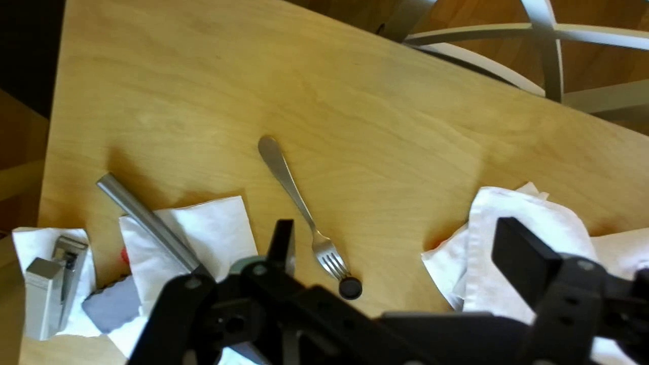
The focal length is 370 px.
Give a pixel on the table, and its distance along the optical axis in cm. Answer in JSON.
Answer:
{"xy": [385, 152], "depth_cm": 43.6}

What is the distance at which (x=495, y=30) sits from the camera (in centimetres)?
48.2

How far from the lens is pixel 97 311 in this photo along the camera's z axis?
18.53 inches

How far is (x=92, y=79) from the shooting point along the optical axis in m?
0.418

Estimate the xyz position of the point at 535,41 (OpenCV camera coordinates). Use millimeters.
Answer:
(266, -184, 475)

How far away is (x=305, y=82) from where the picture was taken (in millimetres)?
415

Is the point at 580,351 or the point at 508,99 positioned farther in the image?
the point at 508,99

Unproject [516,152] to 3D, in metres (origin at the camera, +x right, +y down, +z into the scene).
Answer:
(0.219, -0.038, 0.431)

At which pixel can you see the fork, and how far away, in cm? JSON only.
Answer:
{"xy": [304, 211], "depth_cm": 45.6}

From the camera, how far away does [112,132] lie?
1.426 feet

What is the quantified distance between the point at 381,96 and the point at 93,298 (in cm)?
43.3

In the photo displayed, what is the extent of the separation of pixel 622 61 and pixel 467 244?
99.4 centimetres

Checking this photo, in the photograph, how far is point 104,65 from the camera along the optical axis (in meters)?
0.413

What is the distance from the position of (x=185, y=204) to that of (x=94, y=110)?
0.484 feet

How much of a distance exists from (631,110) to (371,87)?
342 mm

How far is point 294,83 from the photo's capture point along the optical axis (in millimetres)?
416

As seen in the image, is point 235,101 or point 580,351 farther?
point 235,101

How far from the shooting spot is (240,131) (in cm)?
43.4

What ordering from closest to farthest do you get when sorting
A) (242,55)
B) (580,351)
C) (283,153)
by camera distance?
(580,351)
(242,55)
(283,153)
